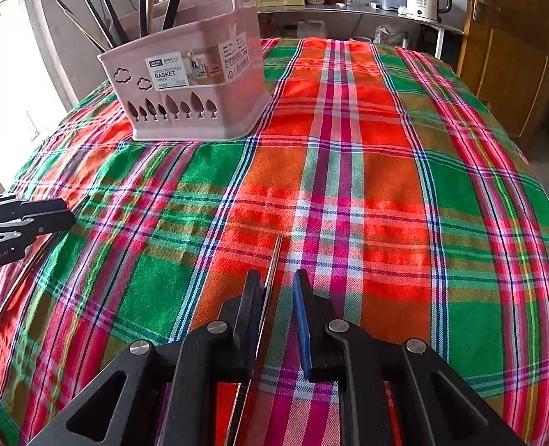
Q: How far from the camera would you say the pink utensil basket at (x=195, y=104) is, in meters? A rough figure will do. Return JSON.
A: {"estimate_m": 0.20}
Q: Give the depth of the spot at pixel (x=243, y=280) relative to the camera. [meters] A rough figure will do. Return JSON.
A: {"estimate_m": 0.13}
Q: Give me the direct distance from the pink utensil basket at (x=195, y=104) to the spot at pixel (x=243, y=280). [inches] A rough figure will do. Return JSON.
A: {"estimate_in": 6}
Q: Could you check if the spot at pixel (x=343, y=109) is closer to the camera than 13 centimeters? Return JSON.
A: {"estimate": false}
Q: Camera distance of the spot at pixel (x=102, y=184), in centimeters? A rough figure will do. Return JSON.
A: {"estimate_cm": 20}
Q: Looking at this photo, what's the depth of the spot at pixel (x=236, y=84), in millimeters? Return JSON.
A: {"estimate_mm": 184}
